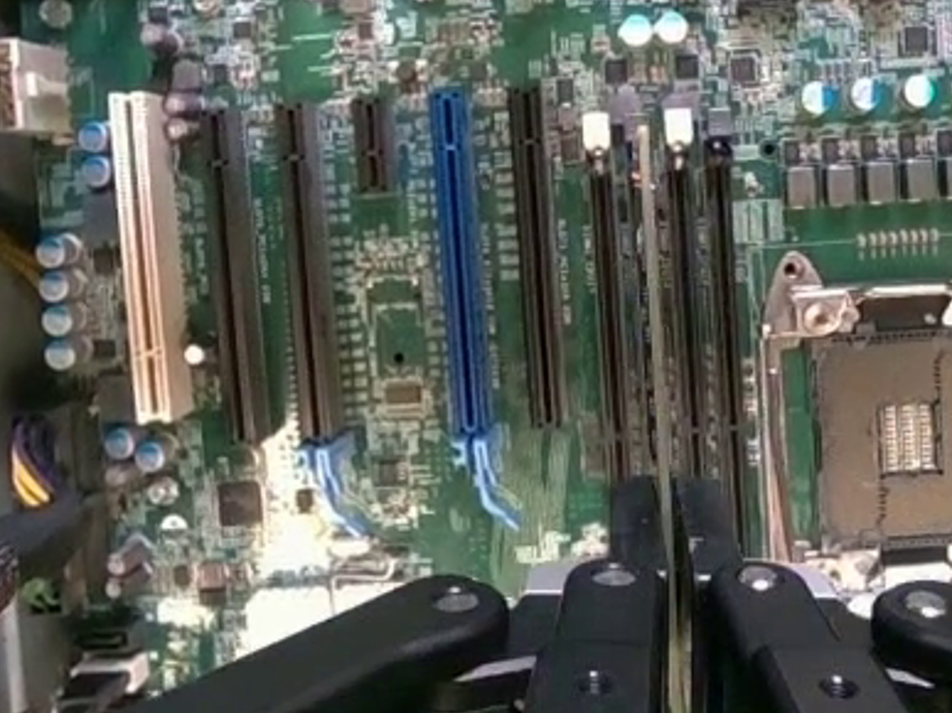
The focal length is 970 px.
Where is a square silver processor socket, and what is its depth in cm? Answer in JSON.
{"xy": [908, 426], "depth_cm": 26.0}
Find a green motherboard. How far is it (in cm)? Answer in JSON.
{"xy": [397, 330], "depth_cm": 26.4}
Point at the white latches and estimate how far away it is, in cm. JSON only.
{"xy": [596, 126], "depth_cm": 24.2}
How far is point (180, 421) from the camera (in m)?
0.27
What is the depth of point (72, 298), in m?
0.26
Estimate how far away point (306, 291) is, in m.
0.26
